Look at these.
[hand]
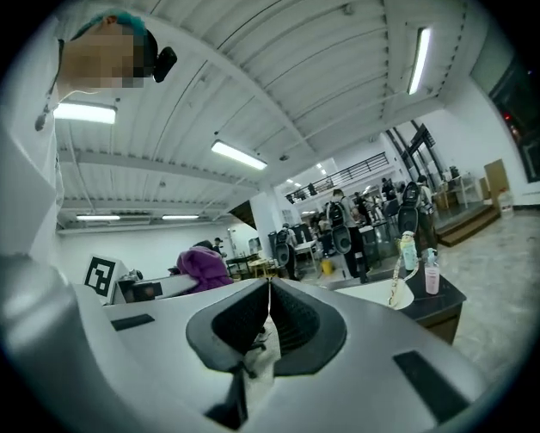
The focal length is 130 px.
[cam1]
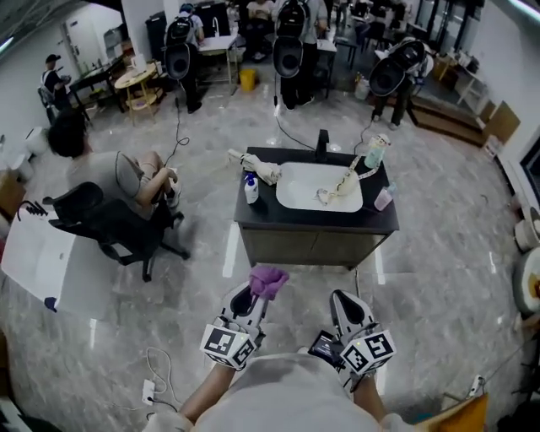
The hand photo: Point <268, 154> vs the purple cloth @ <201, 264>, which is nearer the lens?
Going with the purple cloth @ <201, 264>.
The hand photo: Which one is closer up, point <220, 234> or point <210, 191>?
Point <210, 191>, by the look of it.
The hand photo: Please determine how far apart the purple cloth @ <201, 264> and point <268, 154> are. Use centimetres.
About 282 centimeters apart.
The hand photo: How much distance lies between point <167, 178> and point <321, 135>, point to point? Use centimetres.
Around 336 centimeters.
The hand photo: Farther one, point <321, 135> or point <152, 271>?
point <152, 271>
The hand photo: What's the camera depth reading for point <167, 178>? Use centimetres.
I'd estimate 222 centimeters.
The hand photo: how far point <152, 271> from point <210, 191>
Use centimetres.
Roughly 310 centimeters in a straight line.
